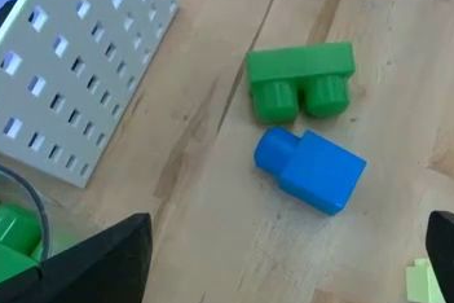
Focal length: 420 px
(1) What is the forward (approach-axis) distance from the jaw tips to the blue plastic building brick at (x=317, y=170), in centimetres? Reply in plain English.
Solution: The forward distance from the fingertips along the gripper's axis to the blue plastic building brick at (x=317, y=170) is 11.6 cm.
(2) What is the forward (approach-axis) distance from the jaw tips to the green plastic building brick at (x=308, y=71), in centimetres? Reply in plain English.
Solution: The forward distance from the fingertips along the gripper's axis to the green plastic building brick at (x=308, y=71) is 15.0 cm.
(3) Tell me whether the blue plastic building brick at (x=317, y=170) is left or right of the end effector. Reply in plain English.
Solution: The blue plastic building brick at (x=317, y=170) lies to the gripper's right.
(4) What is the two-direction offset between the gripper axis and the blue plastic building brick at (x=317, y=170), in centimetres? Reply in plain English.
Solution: To center the blue plastic building brick at (x=317, y=170) on the tool axis, the gripper moves 2.3 cm right and 3.1 cm down.
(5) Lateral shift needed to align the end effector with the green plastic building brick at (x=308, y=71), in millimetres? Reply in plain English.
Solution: The arm's lateral step to align the jaws with the green plastic building brick at (x=308, y=71) is 20 mm right.
